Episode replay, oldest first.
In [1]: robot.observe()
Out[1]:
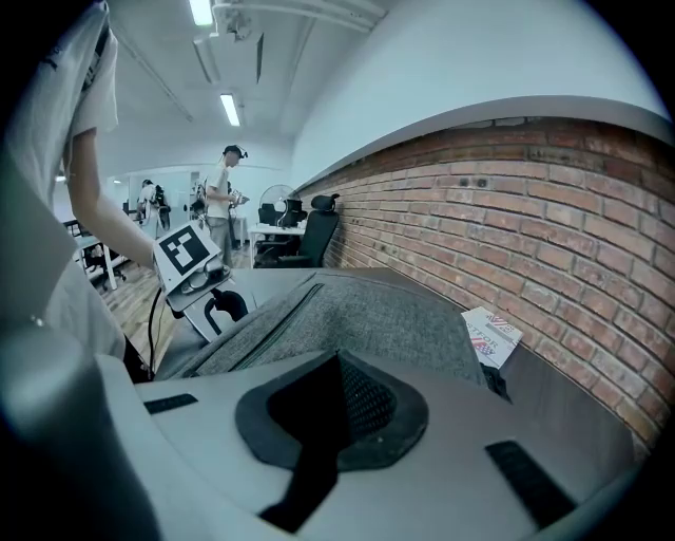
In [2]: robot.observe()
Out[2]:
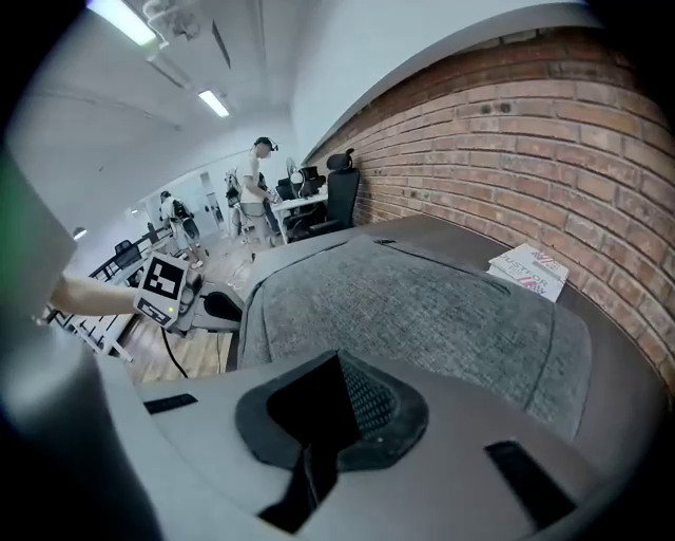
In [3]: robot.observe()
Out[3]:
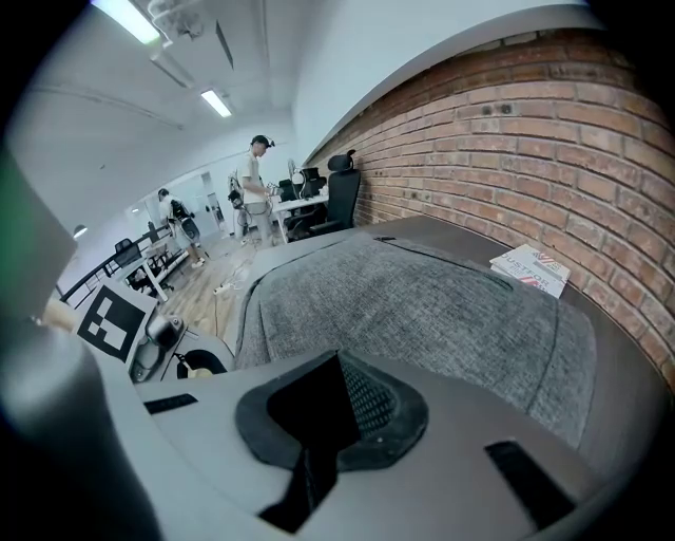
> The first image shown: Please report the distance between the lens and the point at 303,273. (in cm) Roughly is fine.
60
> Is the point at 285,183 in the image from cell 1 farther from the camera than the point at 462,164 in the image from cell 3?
yes
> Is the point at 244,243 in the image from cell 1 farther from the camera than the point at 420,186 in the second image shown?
yes
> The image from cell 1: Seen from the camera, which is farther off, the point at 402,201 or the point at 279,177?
point at 279,177
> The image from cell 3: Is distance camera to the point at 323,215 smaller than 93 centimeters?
no
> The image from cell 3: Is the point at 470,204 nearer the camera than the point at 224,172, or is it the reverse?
point at 470,204
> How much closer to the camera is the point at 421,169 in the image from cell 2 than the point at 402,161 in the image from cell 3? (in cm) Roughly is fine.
10
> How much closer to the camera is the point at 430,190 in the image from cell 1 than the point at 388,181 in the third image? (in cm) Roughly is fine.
34
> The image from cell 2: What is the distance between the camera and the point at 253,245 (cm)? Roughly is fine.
289
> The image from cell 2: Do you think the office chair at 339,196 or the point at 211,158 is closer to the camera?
office chair at 339,196
